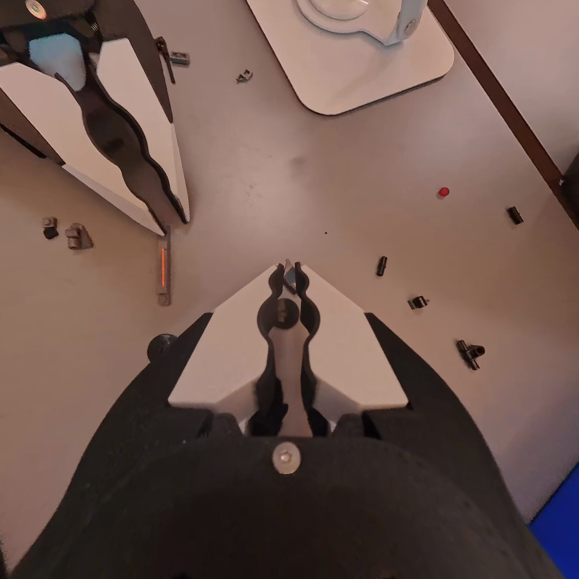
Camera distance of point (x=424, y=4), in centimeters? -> 20.3 centimeters.
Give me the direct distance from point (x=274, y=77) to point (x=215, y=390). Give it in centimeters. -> 27.7 centimeters.
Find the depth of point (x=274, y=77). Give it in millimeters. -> 227 millimeters.
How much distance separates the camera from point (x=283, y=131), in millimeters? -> 219 millimeters.
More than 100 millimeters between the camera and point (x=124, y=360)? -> Yep.
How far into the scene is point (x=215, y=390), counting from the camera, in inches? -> 2.6 inches.
